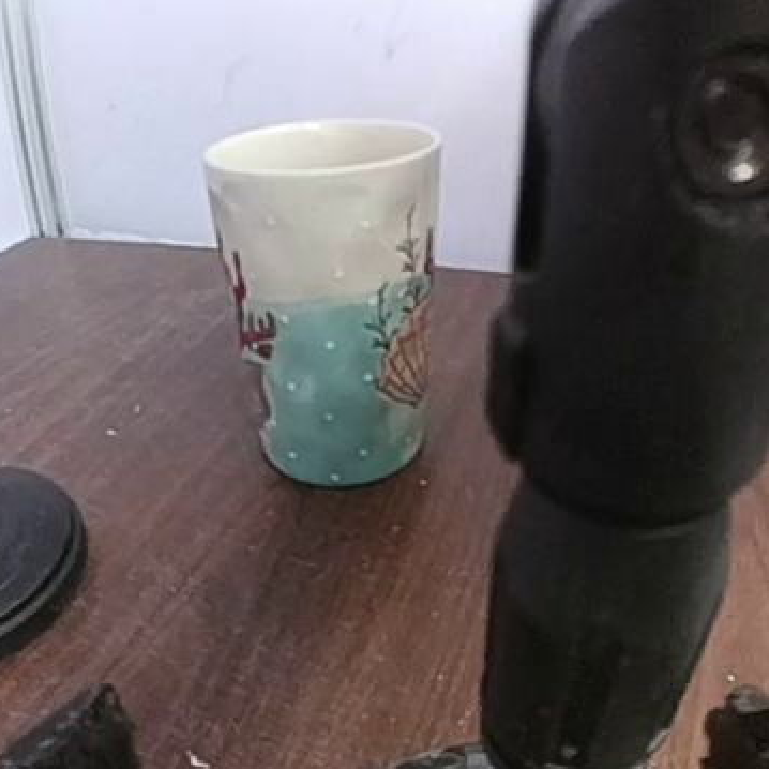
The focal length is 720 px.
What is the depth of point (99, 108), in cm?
62.3
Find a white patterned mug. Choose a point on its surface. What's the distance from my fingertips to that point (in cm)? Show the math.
Where the fingertips would meet: at (422, 735), depth ≈ 9.3 cm
White patterned mug: at (322, 206), depth ≈ 23.4 cm
Forward = object depth - fingertip depth = 23.4 - 9.3 = 14.1 cm
Right of the fingertips ≈ -3.2 cm
Down from the fingertips ≈ -10.4 cm
Total distance = √(forward² + right² + down²) = √(14.1² + (-3.2)² + (-10.4)²) = 17.8 cm
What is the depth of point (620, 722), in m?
0.070
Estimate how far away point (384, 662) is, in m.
0.222
